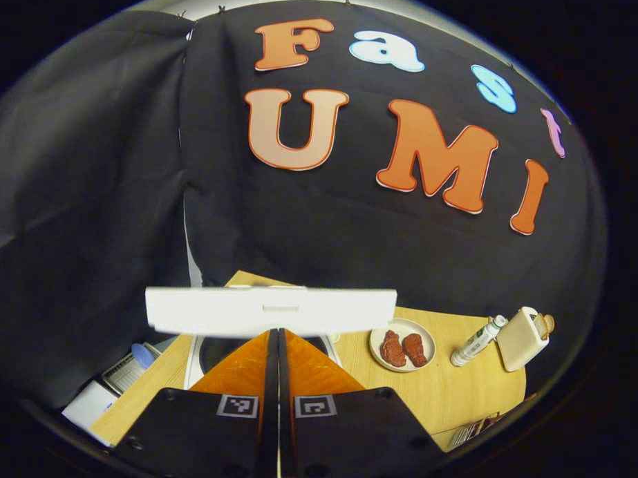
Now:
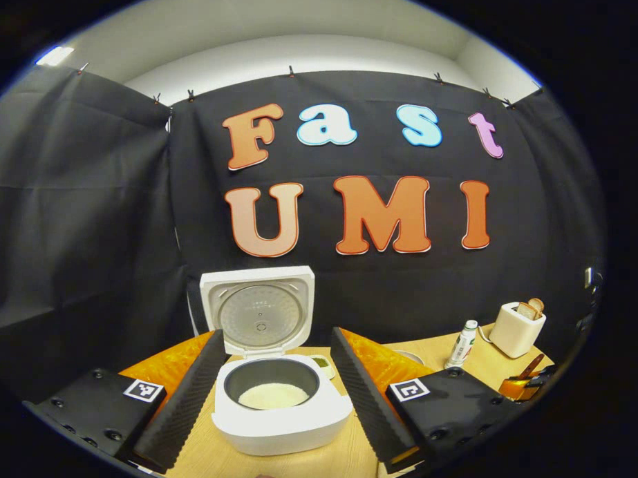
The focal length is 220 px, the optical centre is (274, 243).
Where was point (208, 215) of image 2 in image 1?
[221, 120]
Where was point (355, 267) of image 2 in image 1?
[393, 206]
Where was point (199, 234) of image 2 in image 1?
[207, 139]
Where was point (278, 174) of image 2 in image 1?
[318, 81]
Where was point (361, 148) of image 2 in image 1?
[427, 80]
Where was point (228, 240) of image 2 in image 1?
[241, 146]
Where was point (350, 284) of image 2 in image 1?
[381, 223]
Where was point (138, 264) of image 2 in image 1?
[126, 172]
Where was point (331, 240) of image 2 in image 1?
[372, 165]
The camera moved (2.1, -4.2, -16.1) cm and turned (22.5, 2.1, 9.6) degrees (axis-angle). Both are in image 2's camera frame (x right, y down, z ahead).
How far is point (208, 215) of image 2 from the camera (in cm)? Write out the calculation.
Match in image 1: (221, 120)
Lens distortion: too large to triangulate
Depth by eye ≈ 94.3 cm
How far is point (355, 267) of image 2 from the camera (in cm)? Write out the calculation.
Match in image 1: (393, 206)
Lens distortion: too large to triangulate
Depth by eye ≈ 73.0 cm
